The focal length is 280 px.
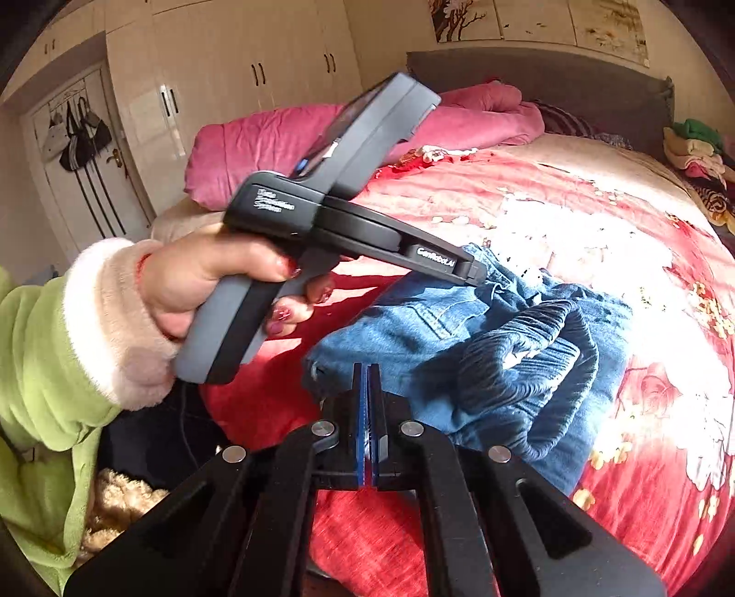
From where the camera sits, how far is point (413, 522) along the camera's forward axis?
5.15 inches

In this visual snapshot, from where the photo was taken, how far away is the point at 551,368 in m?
0.12

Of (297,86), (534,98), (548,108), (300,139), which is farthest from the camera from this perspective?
(297,86)

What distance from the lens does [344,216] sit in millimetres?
108

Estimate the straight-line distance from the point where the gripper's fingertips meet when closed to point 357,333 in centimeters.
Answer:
3.8

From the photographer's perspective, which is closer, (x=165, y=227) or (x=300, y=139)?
(x=300, y=139)

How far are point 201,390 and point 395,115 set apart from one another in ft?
1.03

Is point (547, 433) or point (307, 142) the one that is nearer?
point (547, 433)

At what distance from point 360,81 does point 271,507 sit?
10.860ft

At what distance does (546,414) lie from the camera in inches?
4.94

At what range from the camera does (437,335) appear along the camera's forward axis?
154 mm

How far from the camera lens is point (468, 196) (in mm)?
409

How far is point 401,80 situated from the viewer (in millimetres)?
103

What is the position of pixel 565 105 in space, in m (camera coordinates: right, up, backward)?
(1.283, 1.258, -1.113)

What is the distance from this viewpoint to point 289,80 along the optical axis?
6.159 feet

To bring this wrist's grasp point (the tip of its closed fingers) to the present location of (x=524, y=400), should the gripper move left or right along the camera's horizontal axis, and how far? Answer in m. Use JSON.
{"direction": "right", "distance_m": 0.075}

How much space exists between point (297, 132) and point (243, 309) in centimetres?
65.0

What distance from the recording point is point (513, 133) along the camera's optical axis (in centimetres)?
78.6

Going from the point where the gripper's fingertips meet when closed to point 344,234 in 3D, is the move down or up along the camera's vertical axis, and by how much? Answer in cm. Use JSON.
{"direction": "up", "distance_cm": 6.4}

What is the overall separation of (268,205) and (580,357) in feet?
0.60

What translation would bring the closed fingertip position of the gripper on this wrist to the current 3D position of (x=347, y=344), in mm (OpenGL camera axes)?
(-11, 13, -29)

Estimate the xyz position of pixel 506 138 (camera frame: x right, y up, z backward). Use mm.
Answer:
(499, 580, -782)

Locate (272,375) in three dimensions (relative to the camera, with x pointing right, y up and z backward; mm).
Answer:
(-81, -64, -233)

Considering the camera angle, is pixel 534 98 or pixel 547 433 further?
pixel 534 98

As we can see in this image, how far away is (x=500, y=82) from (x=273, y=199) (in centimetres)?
223.1

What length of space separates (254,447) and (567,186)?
2.182 feet

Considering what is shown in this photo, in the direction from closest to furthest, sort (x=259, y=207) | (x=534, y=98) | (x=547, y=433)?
(x=259, y=207)
(x=547, y=433)
(x=534, y=98)
